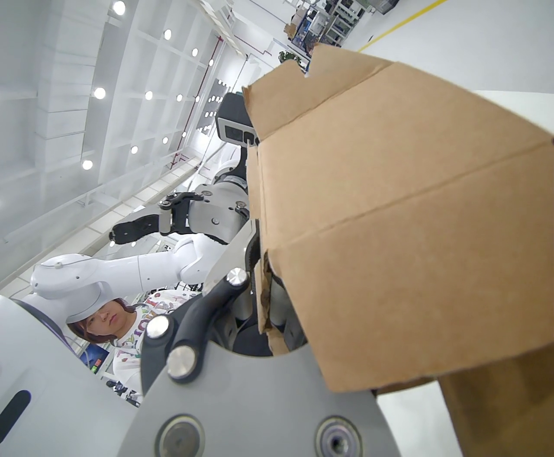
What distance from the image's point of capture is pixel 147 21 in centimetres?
371.0

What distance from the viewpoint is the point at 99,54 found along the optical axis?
11.007ft

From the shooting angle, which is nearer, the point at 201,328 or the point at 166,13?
the point at 201,328

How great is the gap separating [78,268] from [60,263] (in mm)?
41

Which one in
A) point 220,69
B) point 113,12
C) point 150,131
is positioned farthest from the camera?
point 220,69

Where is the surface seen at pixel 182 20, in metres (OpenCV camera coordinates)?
(-2.057, -4.565, 4.451)

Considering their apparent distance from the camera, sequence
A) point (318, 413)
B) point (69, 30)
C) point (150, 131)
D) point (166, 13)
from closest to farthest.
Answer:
point (318, 413) → point (69, 30) → point (166, 13) → point (150, 131)

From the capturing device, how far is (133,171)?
5.59 metres

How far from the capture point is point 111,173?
4.99 metres

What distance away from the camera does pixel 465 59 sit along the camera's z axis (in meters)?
0.98

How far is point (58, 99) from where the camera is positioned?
315.0cm

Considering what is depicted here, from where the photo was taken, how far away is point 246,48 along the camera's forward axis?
19.637 feet

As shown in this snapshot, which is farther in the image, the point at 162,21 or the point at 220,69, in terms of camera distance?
the point at 220,69

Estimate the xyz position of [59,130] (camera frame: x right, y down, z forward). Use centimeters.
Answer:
(-385.3, -157.2, 343.4)

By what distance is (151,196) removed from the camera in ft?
20.00

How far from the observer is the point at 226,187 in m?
0.24

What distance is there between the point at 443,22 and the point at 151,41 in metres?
5.18

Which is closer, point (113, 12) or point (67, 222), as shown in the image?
point (113, 12)

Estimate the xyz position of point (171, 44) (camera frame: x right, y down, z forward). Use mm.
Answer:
(-2344, -4037, 4546)

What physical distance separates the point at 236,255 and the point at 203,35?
742.6 cm

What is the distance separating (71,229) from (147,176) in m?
2.46

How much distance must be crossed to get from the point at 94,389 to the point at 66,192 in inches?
219.36

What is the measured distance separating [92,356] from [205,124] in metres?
6.61
